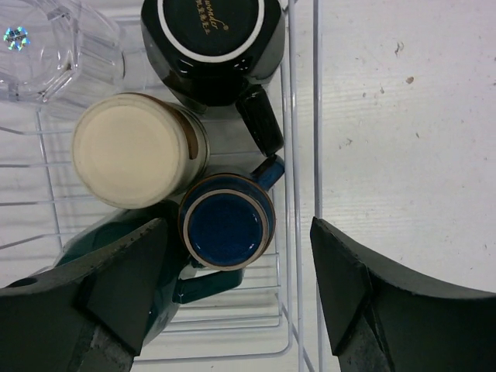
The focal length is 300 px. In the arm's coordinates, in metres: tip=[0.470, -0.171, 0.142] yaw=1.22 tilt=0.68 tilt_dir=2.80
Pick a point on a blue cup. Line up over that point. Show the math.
Blue cup: at (226, 230)
Going straight down, the gripper lands at: (239, 221)
Offset right in the picture ≈ -0.007 m
Offset up in the picture ≈ -0.006 m
Picture right, in the arm's axes = (cos(yaw), sin(yaw)) = (cos(1.22), sin(1.22)) = (0.344, 0.939)
Picture up, in the arm's axes = (-sin(yaw), cos(yaw)) = (-0.939, 0.344)
Move = offset right × picture right + offset up × picture up = -0.007 × (0.344, 0.939) + (-0.006) × (-0.939, 0.344) = (0.003, -0.009) m
Target = tip + move = (0.470, -0.171) + (0.003, -0.009) = (0.473, -0.180) m
Distance to move = √(0.003² + (-0.009)²) = 0.009 m
Lined up to begin with (within 0.02 m)? 0.009 < 0.02, so yes
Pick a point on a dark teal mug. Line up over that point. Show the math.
Dark teal mug: at (85, 239)
Going straight down, the gripper lands at: (239, 221)
Offset right in the picture ≈ -0.086 m
Offset up in the picture ≈ -0.008 m
Picture right, in the arm's axes = (cos(yaw), sin(yaw)) = (cos(1.22), sin(1.22)) = (0.344, 0.939)
Picture up, in the arm's axes = (-sin(yaw), cos(yaw)) = (-0.939, 0.344)
Move = offset right × picture right + offset up × picture up = -0.086 × (0.344, 0.939) + (-0.008) × (-0.939, 0.344) = (-0.022, -0.084) m
Target = tip + move = (0.470, -0.171) + (-0.022, -0.084) = (0.448, -0.255) m
Distance to move = √((-0.022)² + (-0.084)²) = 0.087 m
Lined up to begin with (within 0.02 m)? 0.087 ≥ 0.02, so no
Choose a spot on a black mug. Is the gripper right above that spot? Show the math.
Black mug: at (211, 39)
Going straight down, the gripper lands at: (239, 221)
Offset right in the picture ≈ -0.011 m
Offset up in the picture ≈ 0.092 m
Picture right, in the arm's axes = (cos(yaw), sin(yaw)) = (cos(1.22), sin(1.22)) = (0.344, 0.939)
Picture up, in the arm's axes = (-sin(yaw), cos(yaw)) = (-0.939, 0.344)
Move = offset right × picture right + offset up × picture up = -0.011 × (0.344, 0.939) + 0.092 × (-0.939, 0.344) = (-0.090, 0.021) m
Target = tip + move = (0.470, -0.171) + (-0.090, 0.021) = (0.380, -0.150) m
Distance to move = √((-0.090)² + 0.021²) = 0.092 m
Lined up (within 0.02 m)? 0.092 ≥ 0.02, so no
